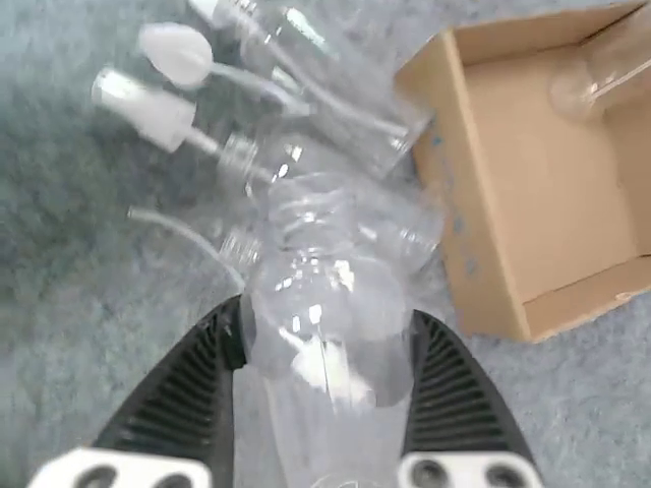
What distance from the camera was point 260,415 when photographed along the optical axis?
0.769ft

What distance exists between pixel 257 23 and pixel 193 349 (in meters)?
0.213

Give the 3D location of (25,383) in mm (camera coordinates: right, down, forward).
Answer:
(-137, 62, 203)

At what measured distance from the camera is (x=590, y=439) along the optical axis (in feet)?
0.980

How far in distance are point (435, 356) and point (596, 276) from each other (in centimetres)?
24.8

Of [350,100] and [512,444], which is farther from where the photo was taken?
[350,100]

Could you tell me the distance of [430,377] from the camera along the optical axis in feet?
0.339

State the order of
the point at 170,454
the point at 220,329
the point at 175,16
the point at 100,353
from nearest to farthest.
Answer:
the point at 170,454
the point at 220,329
the point at 100,353
the point at 175,16

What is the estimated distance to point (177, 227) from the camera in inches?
9.10

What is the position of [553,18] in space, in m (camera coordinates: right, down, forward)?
(0.128, -0.132, 0.268)

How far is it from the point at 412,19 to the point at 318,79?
0.264 feet

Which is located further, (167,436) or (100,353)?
(100,353)

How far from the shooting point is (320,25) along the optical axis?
272 millimetres

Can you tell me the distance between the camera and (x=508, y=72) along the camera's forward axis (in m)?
0.309

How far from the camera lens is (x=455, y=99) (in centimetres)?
23.0

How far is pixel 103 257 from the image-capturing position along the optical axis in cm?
21.9

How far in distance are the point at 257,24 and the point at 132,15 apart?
0.065 m

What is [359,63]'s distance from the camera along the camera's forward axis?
27.6cm

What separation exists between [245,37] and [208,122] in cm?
5.5

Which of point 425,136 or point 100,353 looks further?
point 425,136

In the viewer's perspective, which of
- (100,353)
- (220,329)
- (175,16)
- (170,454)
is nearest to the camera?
(170,454)

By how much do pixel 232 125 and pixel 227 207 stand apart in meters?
0.045

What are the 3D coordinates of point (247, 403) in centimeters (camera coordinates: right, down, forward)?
(-4.5, 8.1, 23.3)
